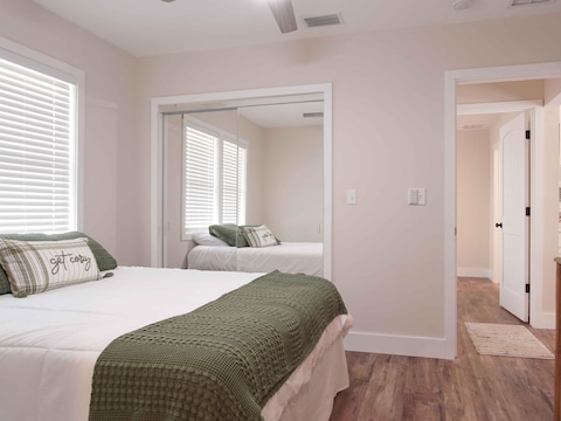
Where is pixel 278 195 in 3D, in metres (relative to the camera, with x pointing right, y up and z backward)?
(-0.01, 0.13, -3.56)

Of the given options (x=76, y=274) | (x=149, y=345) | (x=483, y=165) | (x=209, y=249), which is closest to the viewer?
(x=149, y=345)

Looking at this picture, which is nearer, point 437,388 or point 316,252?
point 437,388

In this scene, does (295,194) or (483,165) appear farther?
(483,165)

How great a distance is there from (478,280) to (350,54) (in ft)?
15.4

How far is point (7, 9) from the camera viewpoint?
2.68m

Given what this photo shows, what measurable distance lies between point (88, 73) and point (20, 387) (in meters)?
2.63

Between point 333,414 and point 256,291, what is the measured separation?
80 cm

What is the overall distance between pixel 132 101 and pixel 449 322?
3248 mm

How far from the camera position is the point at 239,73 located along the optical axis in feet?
11.6

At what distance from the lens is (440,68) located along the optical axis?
3.02 meters

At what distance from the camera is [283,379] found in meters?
1.41

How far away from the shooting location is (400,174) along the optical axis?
10.2 feet

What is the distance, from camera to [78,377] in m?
1.25

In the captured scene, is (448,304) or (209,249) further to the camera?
(209,249)

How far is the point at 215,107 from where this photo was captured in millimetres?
3688

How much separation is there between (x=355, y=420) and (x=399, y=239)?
142cm

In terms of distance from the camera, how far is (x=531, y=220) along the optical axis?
3914 millimetres

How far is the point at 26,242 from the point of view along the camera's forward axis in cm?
225

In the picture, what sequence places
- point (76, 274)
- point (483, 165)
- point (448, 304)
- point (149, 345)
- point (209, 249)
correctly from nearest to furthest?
point (149, 345) → point (76, 274) → point (448, 304) → point (209, 249) → point (483, 165)

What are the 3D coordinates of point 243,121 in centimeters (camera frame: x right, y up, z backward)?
(-32, 78, -362)

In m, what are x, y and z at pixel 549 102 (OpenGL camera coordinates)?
(2.44, 0.98, -3.64)

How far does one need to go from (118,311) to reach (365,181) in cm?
209
